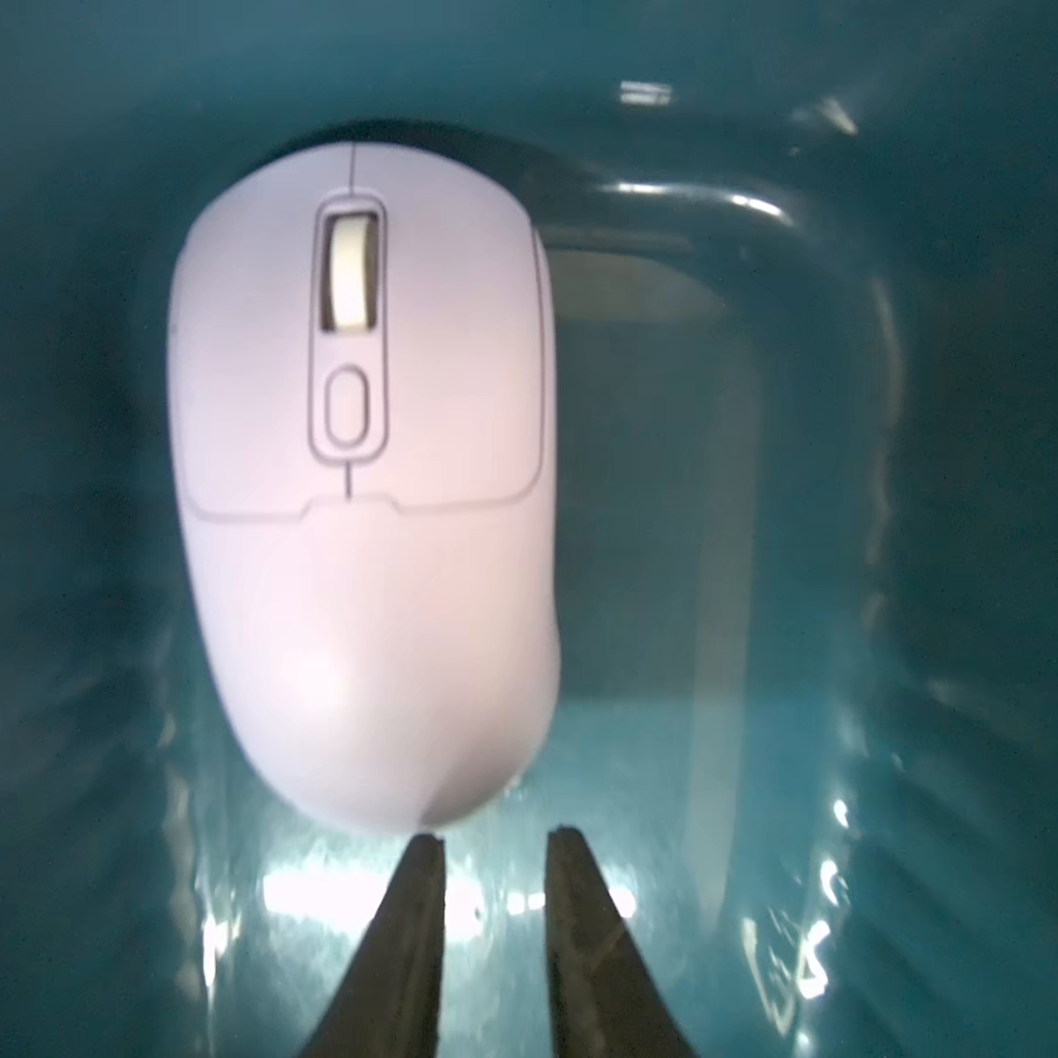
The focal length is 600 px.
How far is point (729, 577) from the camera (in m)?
0.118
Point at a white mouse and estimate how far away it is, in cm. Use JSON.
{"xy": [359, 314], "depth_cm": 7.3}
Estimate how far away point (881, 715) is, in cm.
12.2
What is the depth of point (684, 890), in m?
0.126
